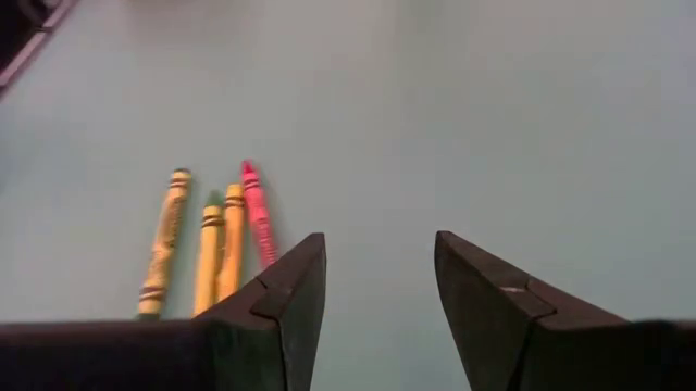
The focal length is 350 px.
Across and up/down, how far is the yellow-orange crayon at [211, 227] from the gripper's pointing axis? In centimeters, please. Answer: 7.8 centimeters left and 2.2 centimeters down.
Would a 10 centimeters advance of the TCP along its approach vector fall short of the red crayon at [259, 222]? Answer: No.
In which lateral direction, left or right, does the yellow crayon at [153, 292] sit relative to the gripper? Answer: Left.
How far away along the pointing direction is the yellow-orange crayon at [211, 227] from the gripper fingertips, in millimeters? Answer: About 62 millimeters.
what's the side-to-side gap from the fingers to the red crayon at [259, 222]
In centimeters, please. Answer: 5.3 centimeters left.
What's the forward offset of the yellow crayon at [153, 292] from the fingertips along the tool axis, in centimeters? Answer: About 3.7 centimeters.
